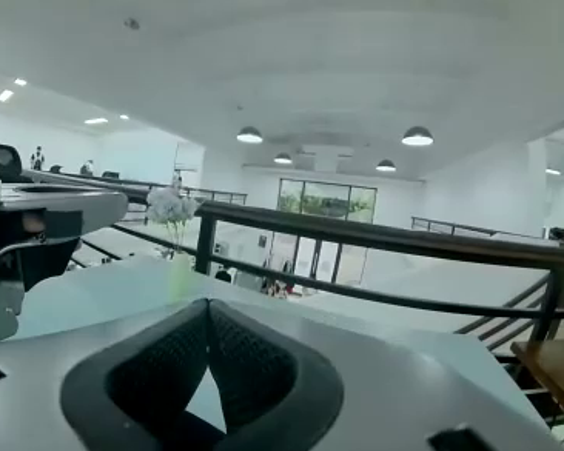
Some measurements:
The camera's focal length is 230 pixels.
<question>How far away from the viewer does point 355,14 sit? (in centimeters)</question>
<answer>~211.1 cm</answer>
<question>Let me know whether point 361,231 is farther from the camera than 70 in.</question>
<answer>No</answer>
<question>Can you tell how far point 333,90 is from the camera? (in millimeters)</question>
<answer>~3634 mm</answer>
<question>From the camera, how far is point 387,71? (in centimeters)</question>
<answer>~303.7 cm</answer>
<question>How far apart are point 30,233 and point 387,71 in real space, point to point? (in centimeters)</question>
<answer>~411.1 cm</answer>
